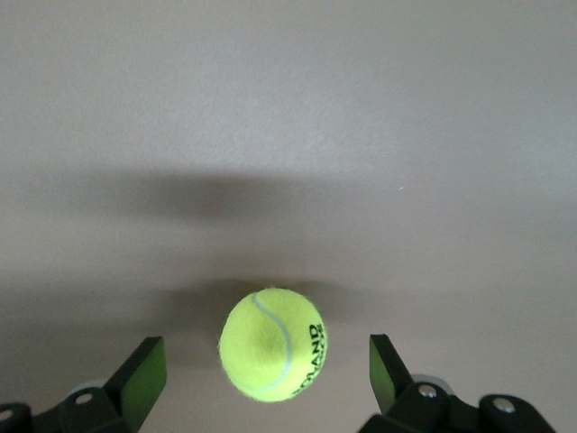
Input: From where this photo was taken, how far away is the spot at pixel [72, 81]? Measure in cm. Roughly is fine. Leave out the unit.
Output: 22
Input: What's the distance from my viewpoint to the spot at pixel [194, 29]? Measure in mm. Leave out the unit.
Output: 221
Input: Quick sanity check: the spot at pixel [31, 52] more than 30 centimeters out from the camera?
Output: no
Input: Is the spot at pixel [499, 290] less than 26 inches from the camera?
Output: yes
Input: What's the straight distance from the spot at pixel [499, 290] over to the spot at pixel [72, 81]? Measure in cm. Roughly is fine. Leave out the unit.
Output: 34
